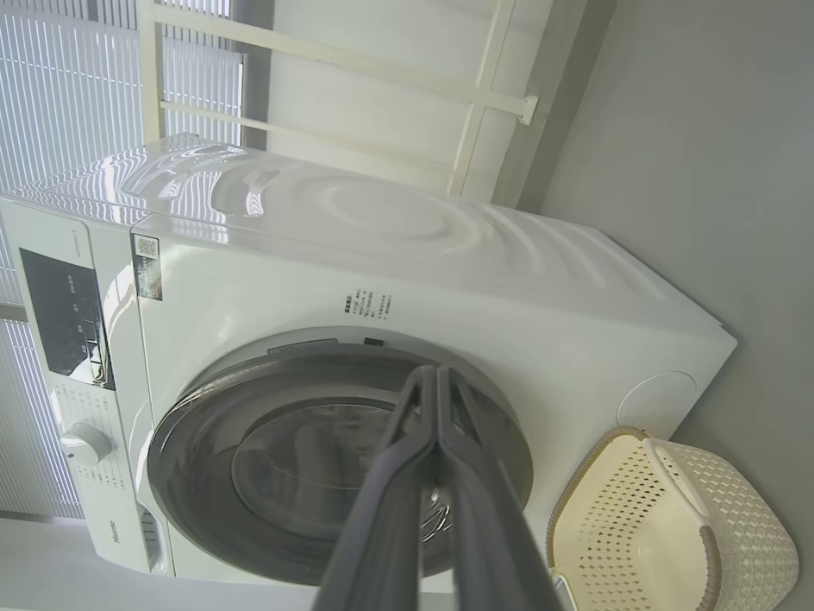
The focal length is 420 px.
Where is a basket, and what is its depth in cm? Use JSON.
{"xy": [672, 551], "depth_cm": 55.9}
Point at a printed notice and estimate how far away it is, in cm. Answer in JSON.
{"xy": [366, 303], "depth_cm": 42.7}
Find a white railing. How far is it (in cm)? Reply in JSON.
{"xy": [449, 87], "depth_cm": 103.0}
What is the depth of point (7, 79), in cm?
96.6
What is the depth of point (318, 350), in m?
0.42
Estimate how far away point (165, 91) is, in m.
1.00
